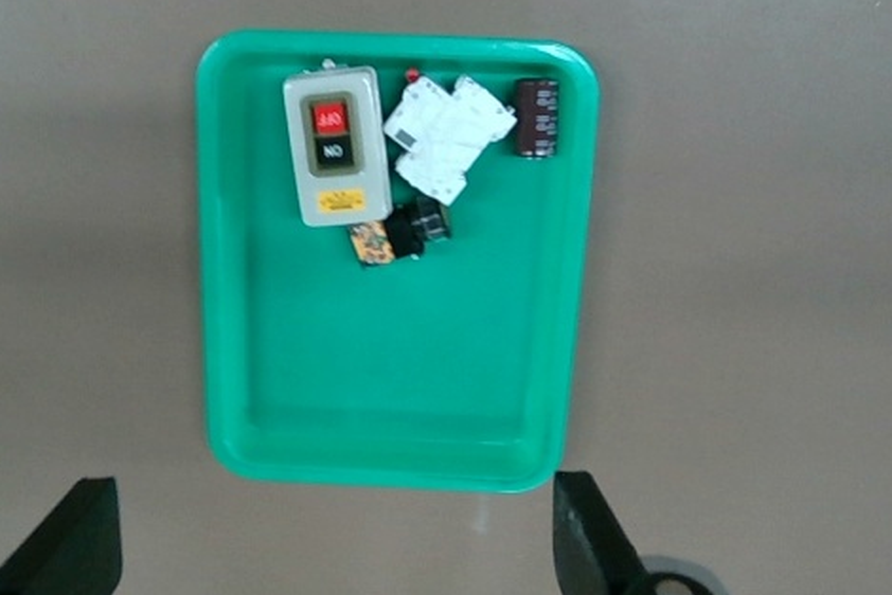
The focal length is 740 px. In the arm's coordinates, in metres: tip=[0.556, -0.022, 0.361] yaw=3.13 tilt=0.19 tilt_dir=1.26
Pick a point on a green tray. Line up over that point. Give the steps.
Green tray: pixel (411, 372)
Spot straight below the gripper: (398, 170)
Offset right in the picture ≈ 0.007 m
Offset up in the picture ≈ -0.165 m
Picture right, in the arm's axes = (cos(yaw), sin(yaw)) = (cos(3.13), sin(3.13)) = (-1.000, 0.012)
Picture up, in the arm's axes = (-sin(yaw), cos(yaw)) = (-0.012, -1.000)
Move = offset right * picture right + offset up * picture up = 0.007 * (-1.000, 0.012) + (-0.165) * (-0.012, -1.000) = (-0.005, 0.165) m
Target = tip + move = (0.556, -0.022) + (-0.005, 0.165) = (0.551, 0.143) m
Distance to move = sqrt((-0.005)^2 + 0.165^2) = 0.165 m
Lined up already (within 0.02 m)? 0.165 >= 0.02, so no
